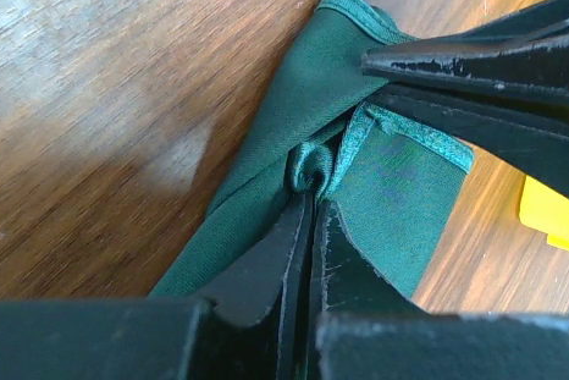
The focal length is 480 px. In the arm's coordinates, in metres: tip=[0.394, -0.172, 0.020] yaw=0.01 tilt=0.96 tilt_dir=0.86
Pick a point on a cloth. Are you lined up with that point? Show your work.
Cloth: pixel (395, 174)
Where the gripper would land, going straight down: (293, 200)
Gap right in the picture ≈ 0.029 m
Gap up in the picture ≈ 0.007 m
Picture right, in the arm's axes = (cos(yaw), sin(yaw)) = (cos(0.01), sin(0.01)) = (1.000, 0.010)
Picture up, in the arm's axes = (-sin(yaw), cos(yaw)) = (-0.010, 1.000)
Move = gap right × picture right + gap up × picture up = 0.029 × (1.000, 0.010) + 0.007 × (-0.010, 1.000) = (0.029, 0.007) m
Target = tip + move = (0.394, -0.172) + (0.029, 0.007) = (0.423, -0.165) m
Length of the move = √(0.029² + 0.007²) = 0.030 m
Lined up (within 0.02 m)? 0.030 ≥ 0.02, so no
